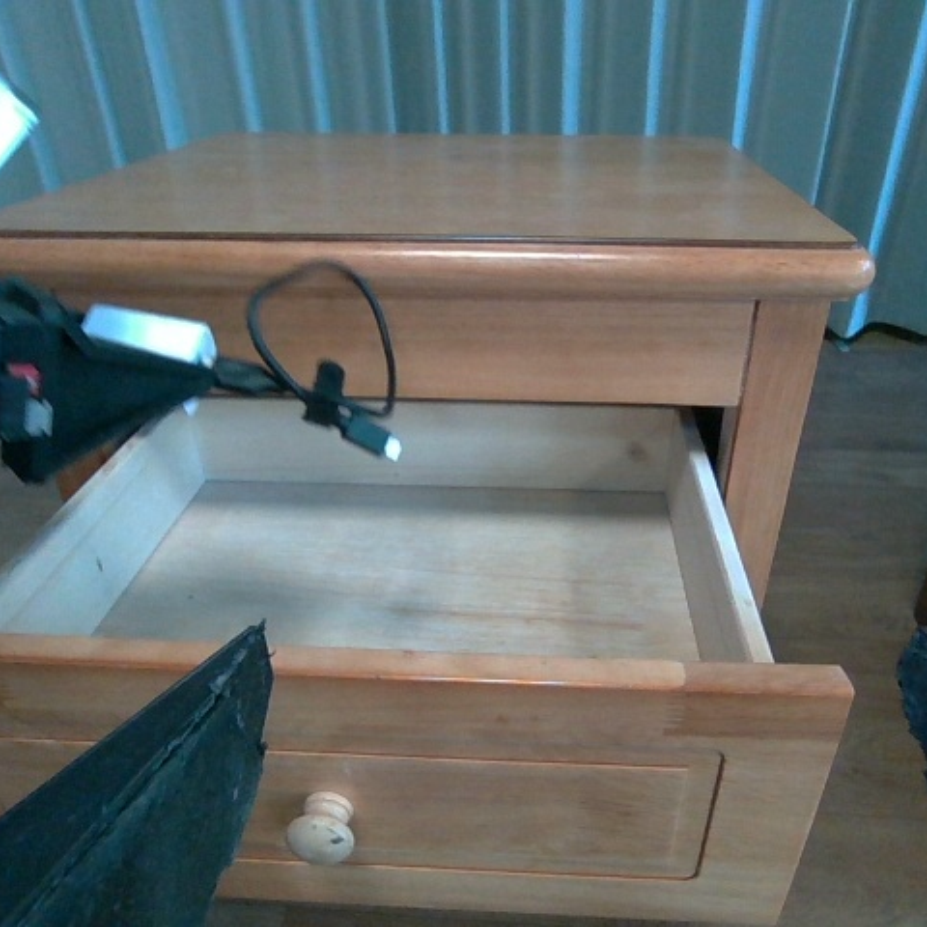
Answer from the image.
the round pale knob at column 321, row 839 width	0.02 meters
